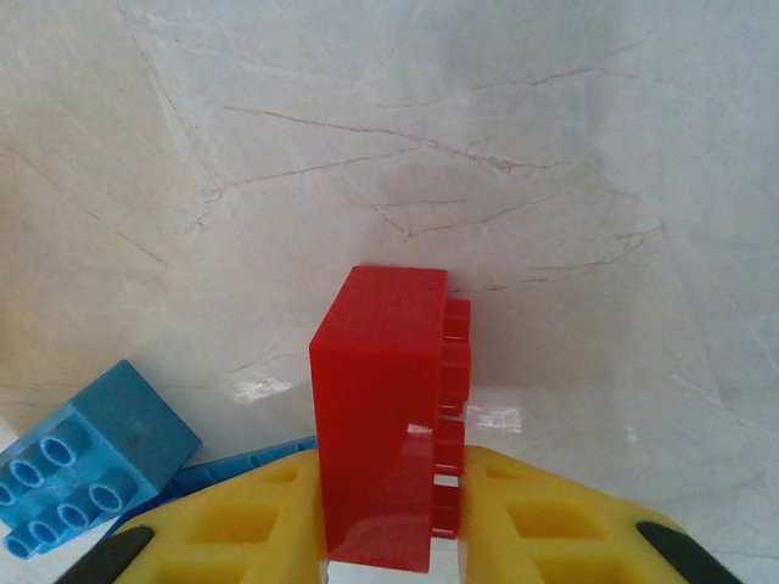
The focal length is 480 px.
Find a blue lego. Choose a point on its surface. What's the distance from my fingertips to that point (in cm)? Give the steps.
Where the fingertips would meet: pixel (391, 473), depth ~ 9.3 cm
Blue lego: pixel (85, 456), depth ~ 11.6 cm
Forward = object depth - fingertip depth = 11.6 - 9.3 = 2.3 cm
Right of the fingertips ~ -7.5 cm
Down from the fingertips ~ 0.5 cm
Total distance = sqrt(forward**2 + right**2 + down**2) = sqrt(2.3**2 + (-7.5)**2 + 0.5**2) = 7.9 cm
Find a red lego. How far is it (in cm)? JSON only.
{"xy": [377, 426], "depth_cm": 7.5}
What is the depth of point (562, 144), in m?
0.080
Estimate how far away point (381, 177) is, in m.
0.090
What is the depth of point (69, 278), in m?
0.119
